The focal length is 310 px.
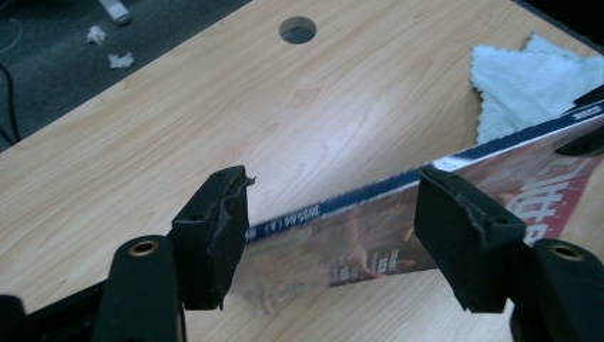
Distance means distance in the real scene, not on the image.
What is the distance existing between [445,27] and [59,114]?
1.311m

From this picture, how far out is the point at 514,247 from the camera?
6.7 centimetres

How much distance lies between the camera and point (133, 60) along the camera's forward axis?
1.220m

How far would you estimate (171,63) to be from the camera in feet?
1.285

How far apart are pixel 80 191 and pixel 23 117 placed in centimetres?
115.2

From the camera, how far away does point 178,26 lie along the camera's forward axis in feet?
4.221

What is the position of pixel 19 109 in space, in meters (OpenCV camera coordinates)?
(-1.060, -0.235, 1.149)

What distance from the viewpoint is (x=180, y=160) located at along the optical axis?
13.38 inches

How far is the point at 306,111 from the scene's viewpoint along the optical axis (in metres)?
0.359

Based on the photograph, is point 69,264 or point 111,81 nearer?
point 69,264

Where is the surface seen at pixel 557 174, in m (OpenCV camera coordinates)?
(0.148, 0.002, 0.177)

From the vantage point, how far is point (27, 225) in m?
0.316

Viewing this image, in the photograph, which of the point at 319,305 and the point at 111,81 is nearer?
the point at 319,305

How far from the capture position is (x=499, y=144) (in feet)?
0.485

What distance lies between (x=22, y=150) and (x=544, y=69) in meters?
0.617

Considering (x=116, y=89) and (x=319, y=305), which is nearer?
(x=319, y=305)

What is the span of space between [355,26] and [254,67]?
146 mm

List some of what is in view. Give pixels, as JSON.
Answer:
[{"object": "magazine", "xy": [371, 242]}]
